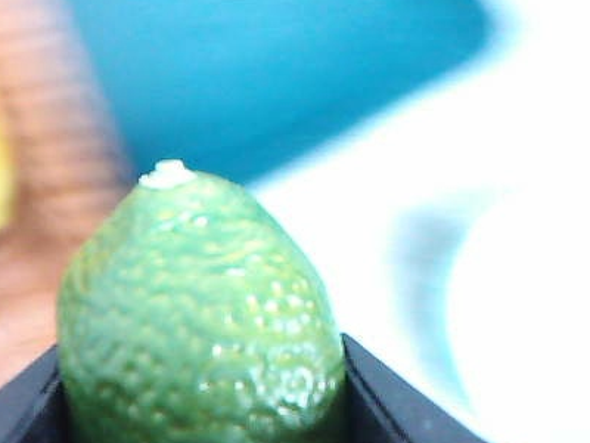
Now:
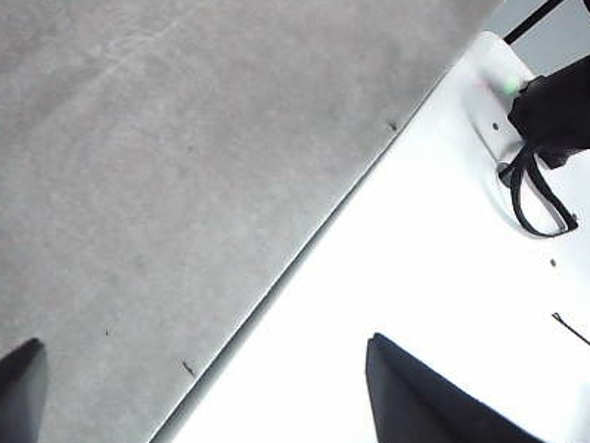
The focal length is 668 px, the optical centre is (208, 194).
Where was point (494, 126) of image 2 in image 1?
out of view
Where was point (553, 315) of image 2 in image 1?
out of view
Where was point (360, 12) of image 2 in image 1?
out of view
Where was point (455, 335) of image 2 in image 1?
out of view
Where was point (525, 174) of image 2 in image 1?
out of view
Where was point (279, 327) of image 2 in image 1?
out of view
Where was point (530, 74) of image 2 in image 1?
out of view
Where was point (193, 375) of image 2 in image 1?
out of view
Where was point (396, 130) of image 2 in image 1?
out of view
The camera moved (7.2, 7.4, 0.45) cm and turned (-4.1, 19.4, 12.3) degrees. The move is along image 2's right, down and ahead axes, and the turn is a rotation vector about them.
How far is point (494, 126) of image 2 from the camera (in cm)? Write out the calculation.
In image 1: out of view, so can't triangulate
Depth by eye ≈ 49.4 cm
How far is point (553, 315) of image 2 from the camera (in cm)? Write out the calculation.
In image 1: out of view, so can't triangulate
Depth by eye ≈ 46.4 cm
